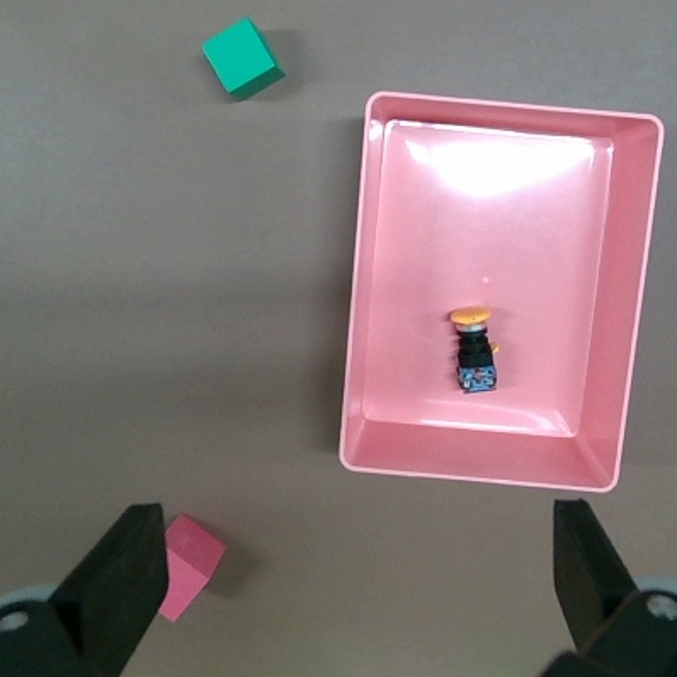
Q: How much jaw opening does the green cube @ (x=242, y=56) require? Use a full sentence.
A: From the image, the width of the green cube @ (x=242, y=56) is estimated at 2.1 in.
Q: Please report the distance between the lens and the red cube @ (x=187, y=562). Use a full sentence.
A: In this image, the depth of the red cube @ (x=187, y=562) is roughly 24.8 in.
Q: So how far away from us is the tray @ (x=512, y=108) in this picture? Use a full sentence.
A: The z-distance from the camera to the tray @ (x=512, y=108) is 21.2 in.
